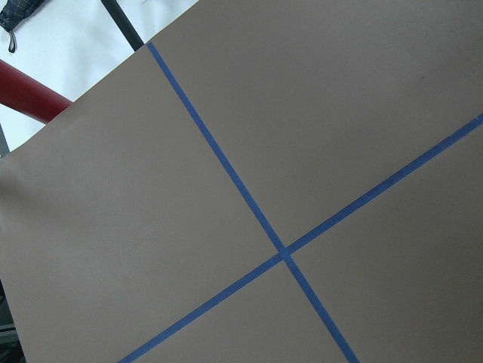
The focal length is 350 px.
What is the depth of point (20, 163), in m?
0.588
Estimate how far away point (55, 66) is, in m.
0.762
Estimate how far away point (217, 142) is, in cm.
48.5
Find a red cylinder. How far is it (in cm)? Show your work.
Position in the image: (23, 94)
Edge pixels: (18, 111), (36, 81)
Size in the image = √((36 - 18)² + (111 - 81)²) = 35 px
Physical size ≈ 5.8 cm
Distance = focal length × physical size / size in the image = 350 × 5.8 / 35 = 58.0 cm
